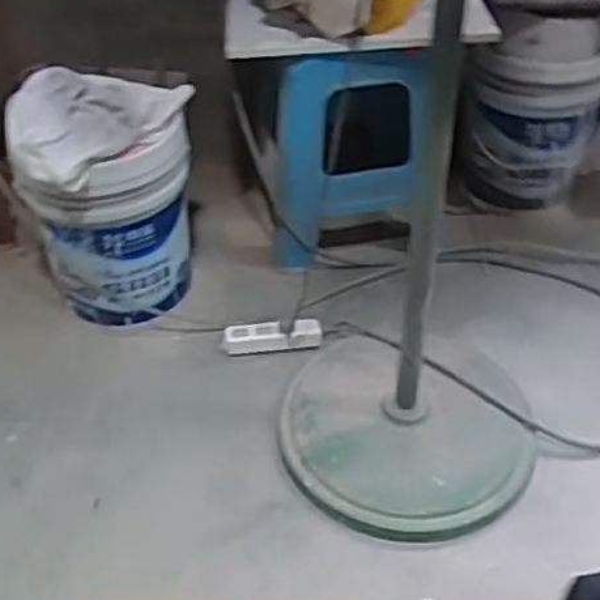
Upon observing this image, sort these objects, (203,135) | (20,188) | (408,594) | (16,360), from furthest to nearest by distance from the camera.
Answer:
(203,135), (16,360), (20,188), (408,594)

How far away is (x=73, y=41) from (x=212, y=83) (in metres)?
0.269

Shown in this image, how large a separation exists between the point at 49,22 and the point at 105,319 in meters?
0.555

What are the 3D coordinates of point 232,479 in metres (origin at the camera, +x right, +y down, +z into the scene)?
(-0.105, 0.277, 1.216)

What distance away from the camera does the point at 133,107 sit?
1172 mm

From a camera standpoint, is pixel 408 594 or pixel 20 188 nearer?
pixel 408 594

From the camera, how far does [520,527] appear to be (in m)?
1.159

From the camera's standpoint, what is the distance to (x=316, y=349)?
135.8 cm

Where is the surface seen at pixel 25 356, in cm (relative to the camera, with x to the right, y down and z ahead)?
(-49.5, 10.1, 140.3)

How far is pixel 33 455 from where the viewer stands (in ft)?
3.968

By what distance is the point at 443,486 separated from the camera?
3.861 feet

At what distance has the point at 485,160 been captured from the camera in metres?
1.479

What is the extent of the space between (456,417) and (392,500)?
0.181 meters

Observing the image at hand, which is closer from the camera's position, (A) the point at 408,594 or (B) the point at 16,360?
(A) the point at 408,594

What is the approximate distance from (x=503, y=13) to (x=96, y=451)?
3.062 ft

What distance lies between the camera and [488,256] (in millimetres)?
1534

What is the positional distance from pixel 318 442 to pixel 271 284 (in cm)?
35.7

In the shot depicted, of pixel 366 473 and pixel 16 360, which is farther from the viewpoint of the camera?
pixel 16 360

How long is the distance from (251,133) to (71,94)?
31.2 centimetres

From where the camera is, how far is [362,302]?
1485 millimetres

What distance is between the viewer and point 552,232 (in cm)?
157.4

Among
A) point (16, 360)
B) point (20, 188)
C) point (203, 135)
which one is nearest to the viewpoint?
point (20, 188)

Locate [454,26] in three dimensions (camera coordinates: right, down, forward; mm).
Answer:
(232, -411, 1177)
